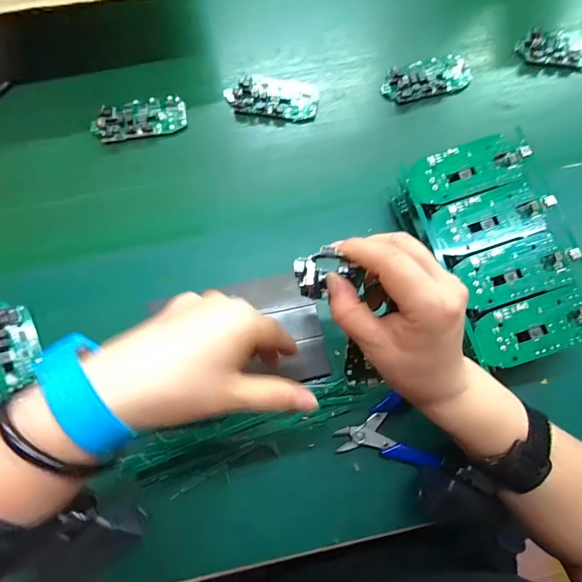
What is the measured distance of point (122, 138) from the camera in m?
0.418

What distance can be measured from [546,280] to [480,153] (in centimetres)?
12.1

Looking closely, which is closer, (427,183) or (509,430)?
(509,430)

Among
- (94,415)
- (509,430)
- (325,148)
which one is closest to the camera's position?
(94,415)

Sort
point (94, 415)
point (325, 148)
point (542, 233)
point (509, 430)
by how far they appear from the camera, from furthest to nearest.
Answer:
point (325, 148) > point (542, 233) > point (509, 430) > point (94, 415)

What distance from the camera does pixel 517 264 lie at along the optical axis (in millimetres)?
287

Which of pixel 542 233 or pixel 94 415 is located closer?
pixel 94 415

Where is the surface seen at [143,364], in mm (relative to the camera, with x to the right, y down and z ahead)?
(-80, 41, 203)

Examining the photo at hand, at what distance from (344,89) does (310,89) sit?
3.8 cm

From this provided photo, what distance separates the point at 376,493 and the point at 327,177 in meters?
0.313

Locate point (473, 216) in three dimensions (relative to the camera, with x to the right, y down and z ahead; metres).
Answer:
(0.153, -0.061, 0.301)

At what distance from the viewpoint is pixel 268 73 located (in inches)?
17.03

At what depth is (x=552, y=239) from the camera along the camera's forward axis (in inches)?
11.25

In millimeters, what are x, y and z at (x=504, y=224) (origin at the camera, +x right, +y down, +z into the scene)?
(177, -54, 295)

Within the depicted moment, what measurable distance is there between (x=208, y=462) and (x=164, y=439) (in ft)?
0.139

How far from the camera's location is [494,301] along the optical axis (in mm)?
281

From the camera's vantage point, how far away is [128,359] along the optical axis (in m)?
0.207

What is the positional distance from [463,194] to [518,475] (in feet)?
0.733

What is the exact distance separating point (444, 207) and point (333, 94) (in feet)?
0.663

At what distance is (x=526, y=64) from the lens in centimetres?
42.3

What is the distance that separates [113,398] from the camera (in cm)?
18.1

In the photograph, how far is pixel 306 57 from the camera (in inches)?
17.24
